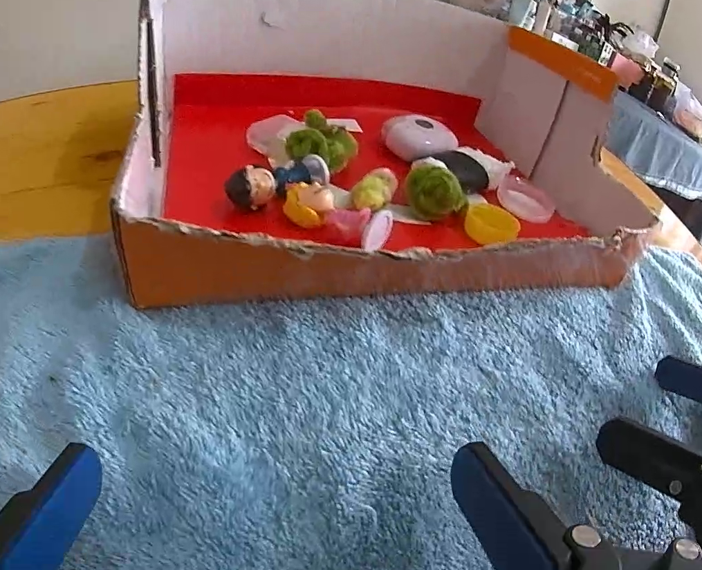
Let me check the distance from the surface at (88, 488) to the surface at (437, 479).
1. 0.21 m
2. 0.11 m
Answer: 2. 0.11 m
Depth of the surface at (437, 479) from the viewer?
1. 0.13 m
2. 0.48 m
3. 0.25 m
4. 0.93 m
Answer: 1. 0.13 m
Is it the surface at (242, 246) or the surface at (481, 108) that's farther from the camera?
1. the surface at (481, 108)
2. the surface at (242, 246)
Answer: 1. the surface at (481, 108)
